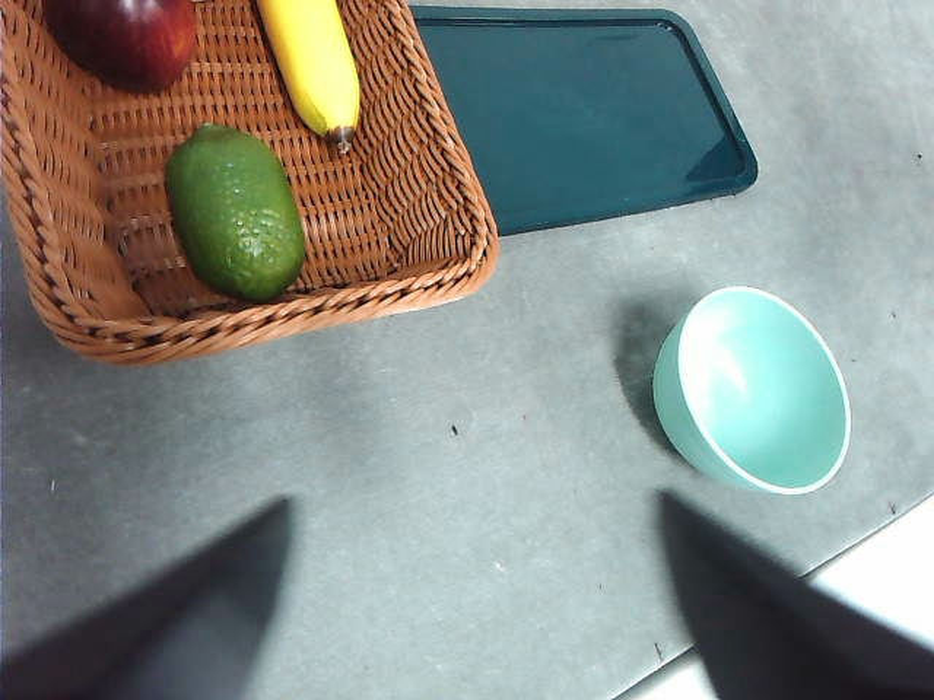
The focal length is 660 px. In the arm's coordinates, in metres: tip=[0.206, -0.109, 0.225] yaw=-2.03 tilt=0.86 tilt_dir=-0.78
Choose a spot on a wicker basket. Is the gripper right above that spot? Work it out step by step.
Wicker basket: pixel (294, 314)
Where the gripper would land: (323, 602)
Error right in the picture ≈ -0.033 m
Error up in the picture ≈ 0.105 m
Picture right, in the arm's axes = (cos(yaw), sin(yaw)) = (cos(-2.03), sin(-2.03)) = (-0.443, -0.896)
Picture up, in the arm's axes = (-sin(yaw), cos(yaw)) = (0.896, -0.443)
Move = error right × picture right + error up × picture up = -0.033 × (-0.443, -0.896) + 0.105 × (0.896, -0.443) = (0.109, -0.017) m
Target = tip + move = (0.206, -0.109) + (0.109, -0.017) = (0.315, -0.126) m
Distance to move = √(0.109² + (-0.017)²) = 0.110 m
Lined up (within 0.02 m)? 0.110 ≥ 0.02, so no
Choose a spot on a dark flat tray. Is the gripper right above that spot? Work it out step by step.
Dark flat tray: pixel (585, 117)
Where the gripper would land: (323, 602)
Error right in the picture ≈ 0.147 m
Error up in the picture ≈ 0.320 m
Picture right, in the arm's axes = (cos(yaw), sin(yaw)) = (cos(-2.03), sin(-2.03)) = (-0.443, -0.896)
Picture up, in the arm's axes = (-sin(yaw), cos(yaw)) = (0.896, -0.443)
Move = error right × picture right + error up × picture up = 0.147 × (-0.443, -0.896) + 0.320 × (0.896, -0.443) = (0.222, -0.273) m
Target = tip + move = (0.206, -0.109) + (0.222, -0.273) = (0.428, -0.382) m
Distance to move = √(0.222² + (-0.273)²) = 0.352 m
Lined up (within 0.02 m)? 0.352 ≥ 0.02, so no
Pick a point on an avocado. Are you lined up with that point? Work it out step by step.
Avocado: pixel (235, 212)
Where the gripper would land: (323, 602)
Error right in the picture ≈ -0.062 m
Error up in the picture ≈ 0.145 m
Picture right, in the arm's axes = (cos(yaw), sin(yaw)) = (cos(-2.03), sin(-2.03)) = (-0.443, -0.896)
Picture up, in the arm's axes = (-sin(yaw), cos(yaw)) = (0.896, -0.443)
Move = error right × picture right + error up × picture up = -0.062 × (-0.443, -0.896) + 0.145 × (0.896, -0.443) = (0.157, -0.009) m
Target = tip + move = (0.206, -0.109) + (0.157, -0.009) = (0.363, -0.118) m
Distance to move = √(0.157² + (-0.009)²) = 0.157 m
Lined up (within 0.02 m)? 0.157 ≥ 0.02, so no
